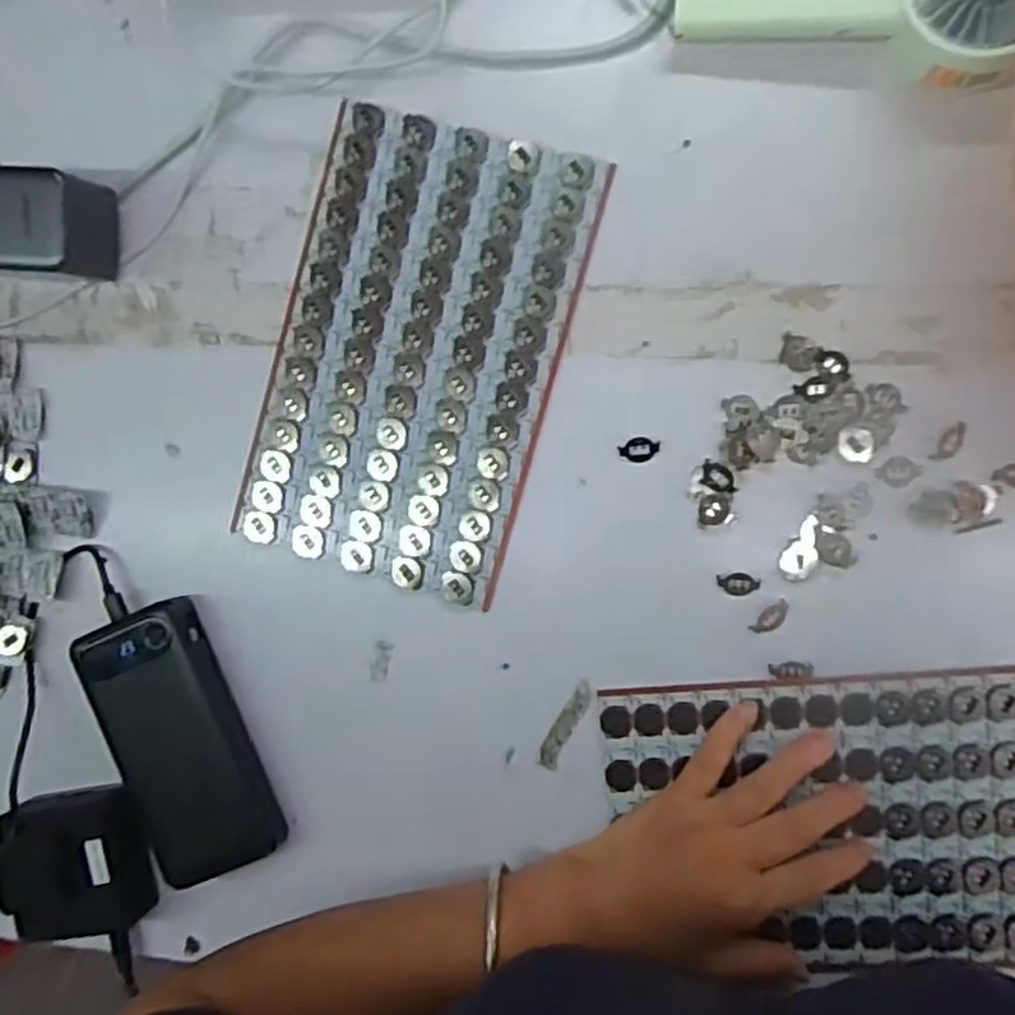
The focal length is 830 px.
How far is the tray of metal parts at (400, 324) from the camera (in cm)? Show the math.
Edges: (473, 128), (353, 574)
Physical span ≈ 25.8 cm
Span in pixels = sqrt((473 - 353)^2 + (574 - 128)^2) = 462 px
Depth = focal length * physical span / span in pixels = 830 * 25.8 / 462 = 46.4 cm
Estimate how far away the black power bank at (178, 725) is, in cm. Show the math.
Edges: (127, 614), (235, 869)
Physical span ≈ 15.8 cm
Span in pixels = sqrt((235 - 127)^2 + (869 - 614)^2) = 277 px
Depth = focal length * physical span / span in pixels = 830 * 15.8 / 277 = 47.3 cm
